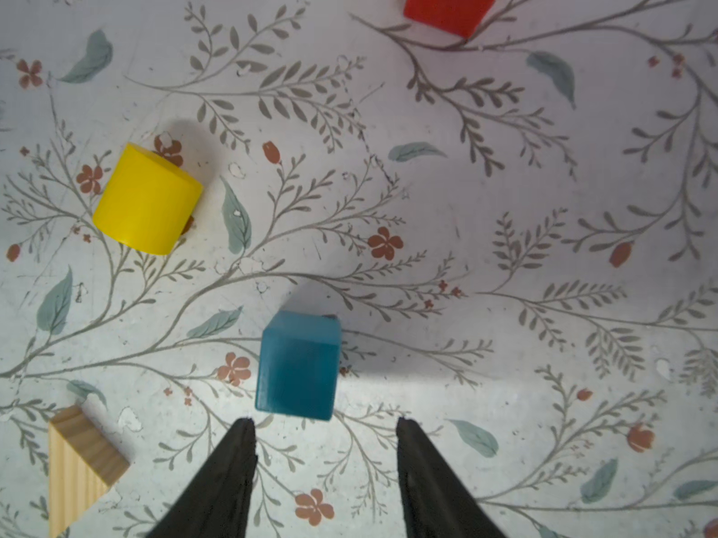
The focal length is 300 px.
### If the image were rotated 180 degrees, which side would the yellow cylinder seen at (152, 195) be on, right or left?
right

### Would it be false to say the yellow cylinder seen at (152, 195) is to the left of the blue cube seen at (300, 351) from the camera's view?
no

